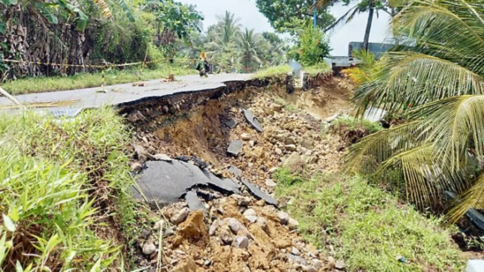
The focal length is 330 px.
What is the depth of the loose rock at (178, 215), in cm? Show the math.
Edges: (171, 222), (189, 209)
Physical span: about 16.7 cm
Apparent span = sqrt((189 - 171)^2 + (222 - 209)^2) = 22 px
Distance from the camera = focal length * physical span / apparent span = 330 * 16.7 / 22 = 250.5 cm
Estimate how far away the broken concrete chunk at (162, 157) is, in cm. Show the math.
Edges: (152, 156), (173, 158)
Physical span: about 20.3 cm
Apparent span = sqrt((173 - 152)^2 + (158 - 156)^2) = 21 px
Distance from the camera = focal length * physical span / apparent span = 330 * 20.3 / 21 = 319.0 cm
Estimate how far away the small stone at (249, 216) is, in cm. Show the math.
Edges: (244, 210), (256, 219)
Physical span: about 15.6 cm
Apparent span = sqrt((256 - 244)^2 + (219 - 210)^2) = 15 px
Distance from the camera = focal length * physical span / apparent span = 330 * 15.6 / 15 = 343.2 cm
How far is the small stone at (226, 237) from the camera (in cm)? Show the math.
Edges: (225, 229), (225, 244)
Physical span: about 12.6 cm
Apparent span = 244 - 229 = 15 px
Distance from the camera = focal length * physical span / apparent span = 330 * 12.6 / 15 = 277.2 cm
